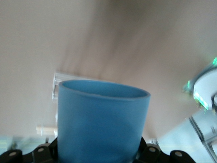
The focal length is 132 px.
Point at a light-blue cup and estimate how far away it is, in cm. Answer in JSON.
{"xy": [101, 122], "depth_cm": 8.9}
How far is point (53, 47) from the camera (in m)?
0.384
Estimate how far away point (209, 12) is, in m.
0.362
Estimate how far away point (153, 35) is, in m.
0.393
